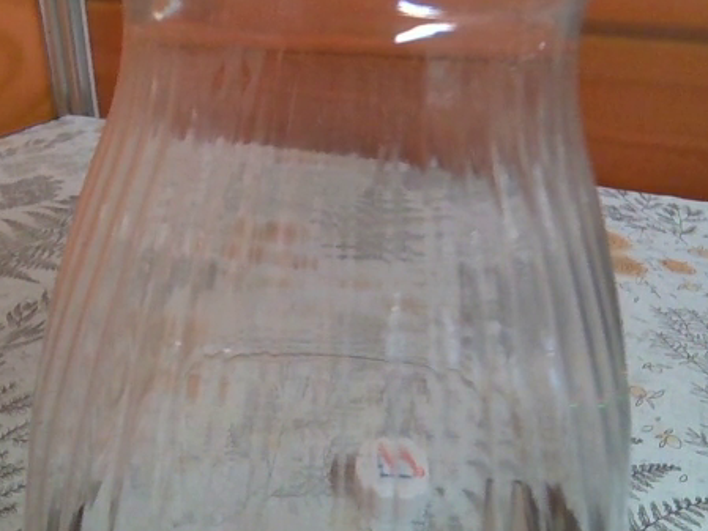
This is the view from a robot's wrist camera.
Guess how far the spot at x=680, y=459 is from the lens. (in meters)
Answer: 0.26 m
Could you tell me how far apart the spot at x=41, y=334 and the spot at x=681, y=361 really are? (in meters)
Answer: 0.33 m
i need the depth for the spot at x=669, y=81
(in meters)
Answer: 0.57 m
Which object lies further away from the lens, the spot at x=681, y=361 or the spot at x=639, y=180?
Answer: the spot at x=639, y=180
